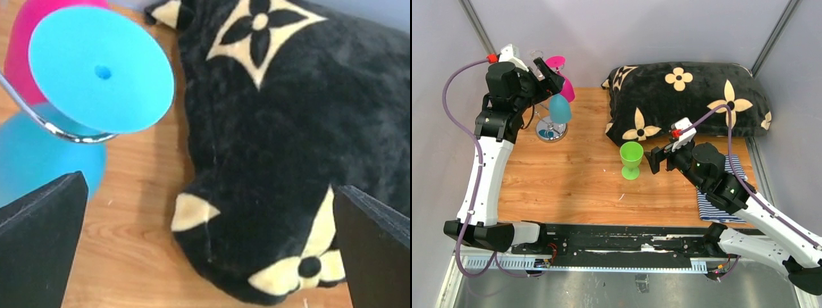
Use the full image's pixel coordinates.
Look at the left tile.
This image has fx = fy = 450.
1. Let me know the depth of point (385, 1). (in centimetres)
Estimated at 64.1 cm.
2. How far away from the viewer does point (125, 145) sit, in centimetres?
The depth is 58.6 cm.
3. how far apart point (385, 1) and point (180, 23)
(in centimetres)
Looks like 30.6 cm.
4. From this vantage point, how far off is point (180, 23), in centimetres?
Looks like 62.7 cm.
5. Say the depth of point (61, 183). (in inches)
5.2 in or so.
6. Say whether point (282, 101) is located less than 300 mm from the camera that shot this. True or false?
False.
